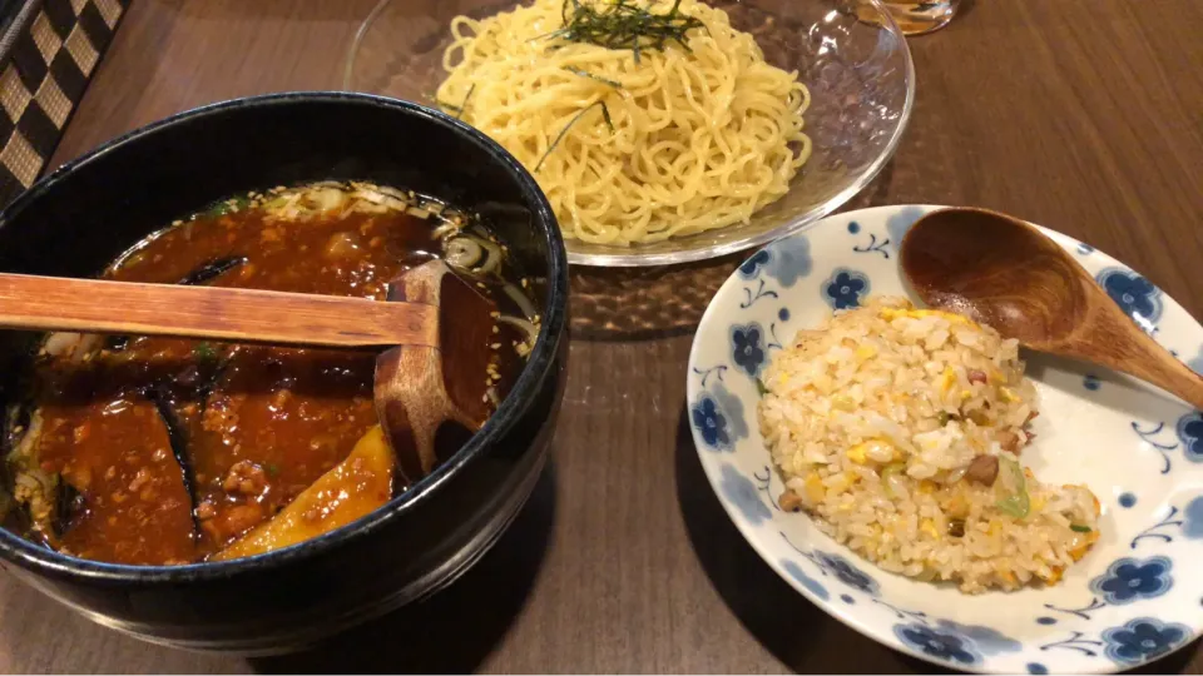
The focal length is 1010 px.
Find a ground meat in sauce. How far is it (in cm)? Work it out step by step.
Position in the image: (222, 391)
Opposite edges: (60, 548), (399, 214)
Span in the image = sqrt((399 - 60)^2 + (548 - 214)^2) = 476 px
True span: about 15.0 cm
Depth = focal length * true span / span in the image = 1010 * 15.0 / 476 = 31.8 cm
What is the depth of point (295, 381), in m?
0.321
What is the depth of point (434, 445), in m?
0.291
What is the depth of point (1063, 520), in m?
0.354
